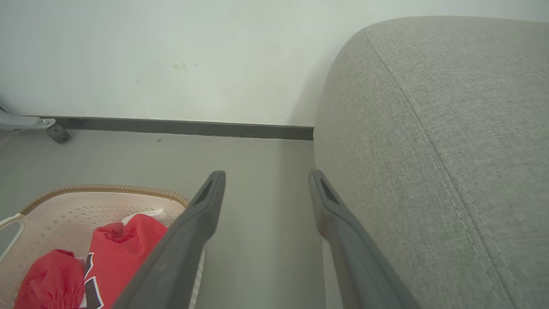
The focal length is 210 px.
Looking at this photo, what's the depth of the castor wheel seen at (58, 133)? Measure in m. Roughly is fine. About 0.60 metres from the camera.
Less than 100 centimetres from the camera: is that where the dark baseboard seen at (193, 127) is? Yes.
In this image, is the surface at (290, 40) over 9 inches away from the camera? Yes.
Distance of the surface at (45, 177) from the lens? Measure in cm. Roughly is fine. It's about 55 centimetres away.
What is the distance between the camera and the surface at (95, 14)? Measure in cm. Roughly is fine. Looks like 41 centimetres.
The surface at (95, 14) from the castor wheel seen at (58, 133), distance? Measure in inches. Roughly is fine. The distance is about 16 inches.
